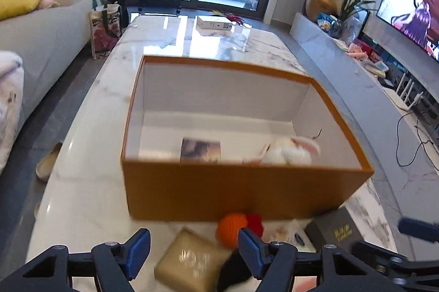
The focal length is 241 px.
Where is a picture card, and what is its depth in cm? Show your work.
Location: (200, 150)
Edges: (180, 150), (220, 150)
Apparent size = 220 - 180 = 40 px
Real size ~ 5.6 cm
Depth = focal length * real size / apparent size = 241 * 5.6 / 40 = 33.7 cm
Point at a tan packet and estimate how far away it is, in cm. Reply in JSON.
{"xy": [191, 264], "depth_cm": 22.3}
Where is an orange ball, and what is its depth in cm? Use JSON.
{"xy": [231, 230], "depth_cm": 25.8}
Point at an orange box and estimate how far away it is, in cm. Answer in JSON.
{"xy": [245, 193], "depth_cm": 24.8}
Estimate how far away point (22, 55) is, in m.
0.608
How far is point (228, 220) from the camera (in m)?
0.266
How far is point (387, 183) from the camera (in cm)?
99.3
